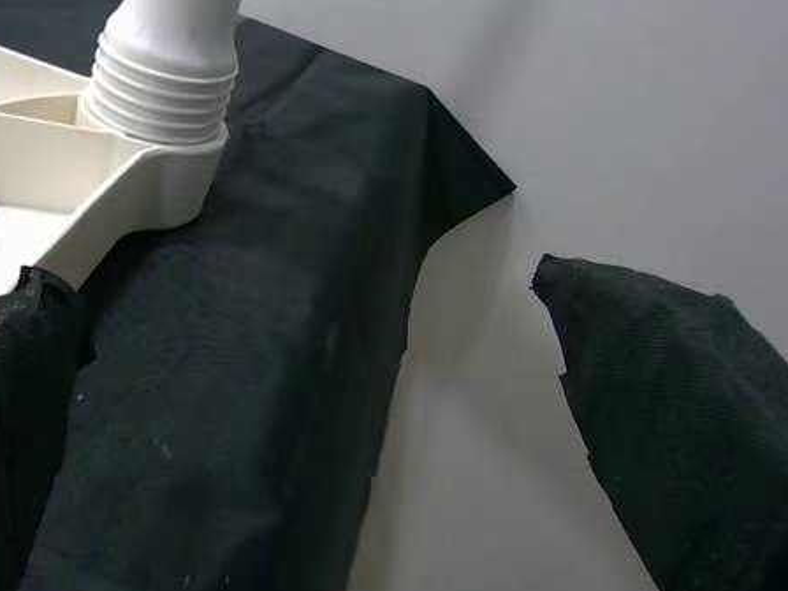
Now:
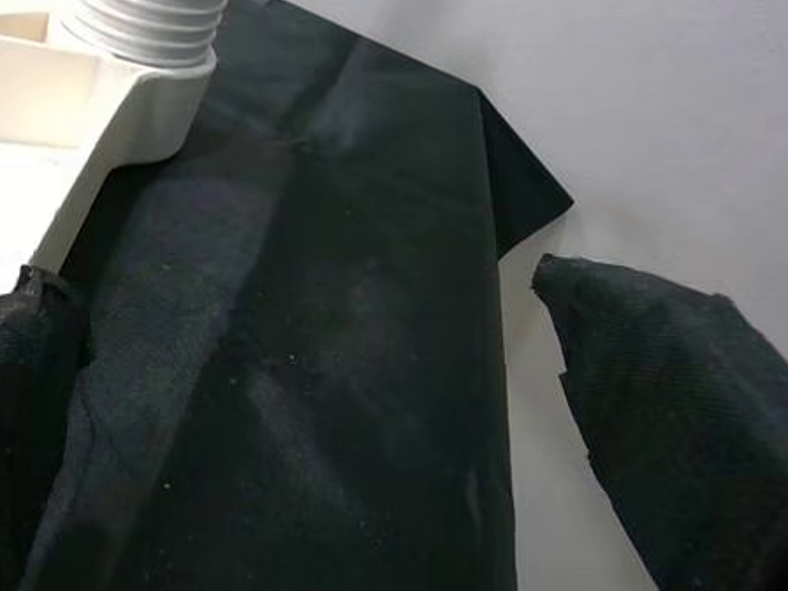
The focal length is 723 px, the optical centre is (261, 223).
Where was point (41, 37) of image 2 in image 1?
[68, 118]
